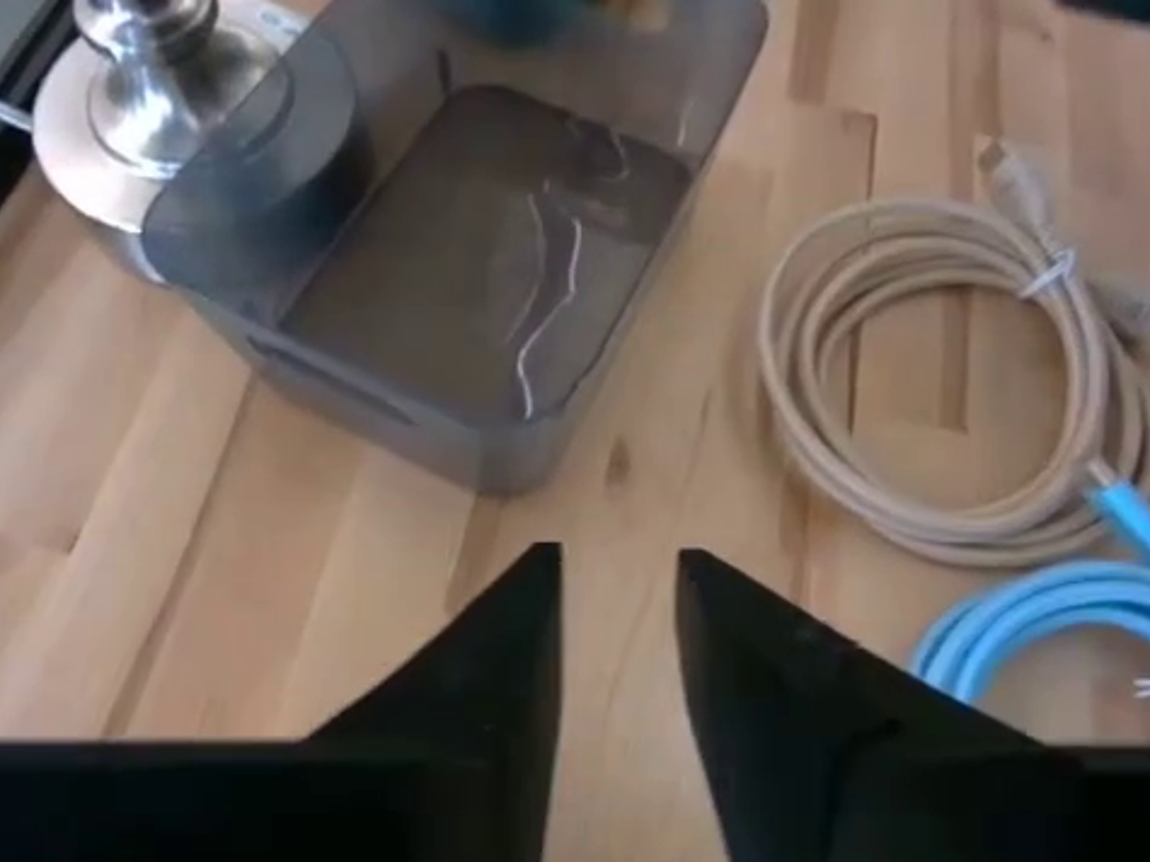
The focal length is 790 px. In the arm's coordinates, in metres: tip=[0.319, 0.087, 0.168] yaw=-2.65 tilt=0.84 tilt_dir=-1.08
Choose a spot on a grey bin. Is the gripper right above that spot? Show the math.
Grey bin: at (470, 267)
Where the gripper would land: (579, 740)
Offset right in the picture ≈ -0.043 m
Offset up in the picture ≈ 0.181 m
Picture right, in the arm's axes = (cos(yaw), sin(yaw)) = (cos(-2.65), sin(-2.65)) = (-0.882, -0.472)
Picture up, in the arm's axes = (-sin(yaw), cos(yaw)) = (0.472, -0.882)
Move = offset right × picture right + offset up × picture up = -0.043 × (-0.882, -0.472) + 0.181 × (0.472, -0.882) = (0.123, -0.139) m
New position = tip + move = (0.319, 0.087) + (0.123, -0.139) = (0.442, -0.052) m
Distance to move = √(0.123² + (-0.139)²) = 0.186 m
Lined up (within 0.02 m)? 0.186 ≥ 0.02, so no
